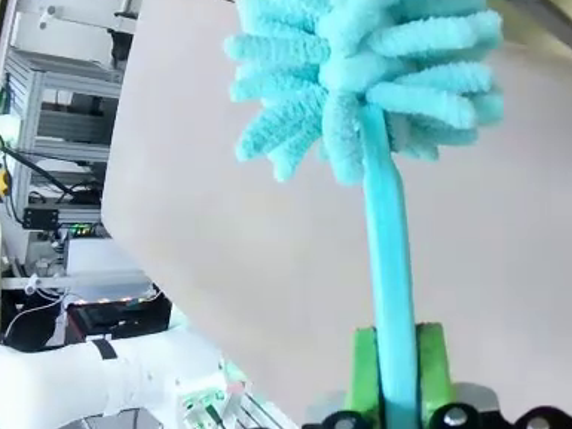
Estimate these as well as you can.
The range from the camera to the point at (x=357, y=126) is 5 in.
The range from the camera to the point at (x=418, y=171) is 15 in.
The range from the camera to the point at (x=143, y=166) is 28 in.
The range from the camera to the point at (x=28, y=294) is 78 in.
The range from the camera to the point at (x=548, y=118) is 12 in.
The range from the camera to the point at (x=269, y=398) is 21 in.
